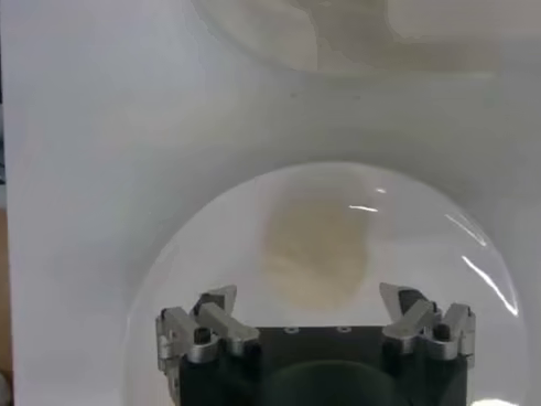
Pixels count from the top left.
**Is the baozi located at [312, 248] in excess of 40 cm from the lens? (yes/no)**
No.

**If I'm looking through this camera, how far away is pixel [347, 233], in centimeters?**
28.2 cm or so.

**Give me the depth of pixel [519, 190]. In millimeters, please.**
The camera is 290 mm from pixel [519, 190].

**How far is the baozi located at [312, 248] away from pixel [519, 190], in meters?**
Roughly 0.182 m in a straight line.

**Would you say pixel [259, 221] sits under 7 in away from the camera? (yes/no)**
No.

